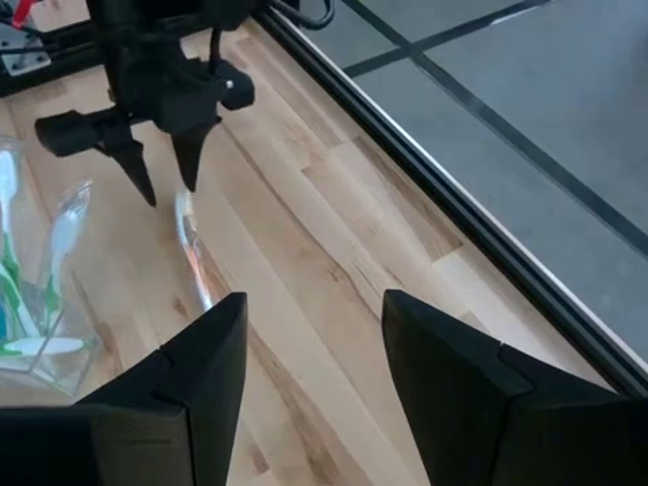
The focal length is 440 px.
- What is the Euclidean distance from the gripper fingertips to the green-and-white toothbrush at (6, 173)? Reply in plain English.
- The green-and-white toothbrush at (6, 173) is located 26.2 centimetres from the end effector's fingertips.
